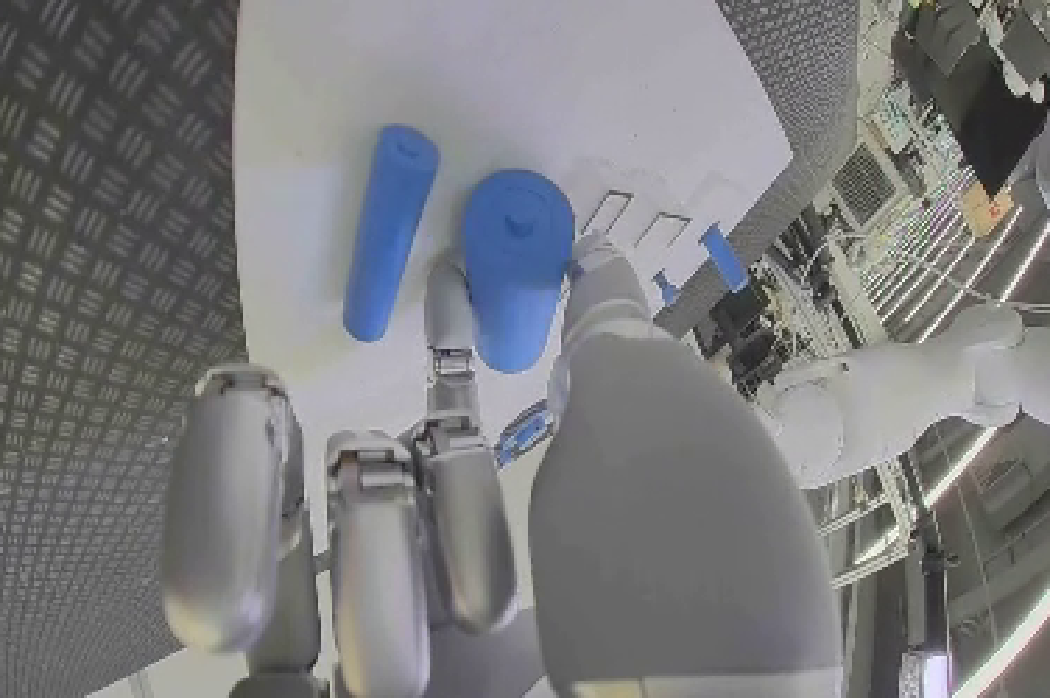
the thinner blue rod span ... 5 cm
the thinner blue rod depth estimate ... 8 cm
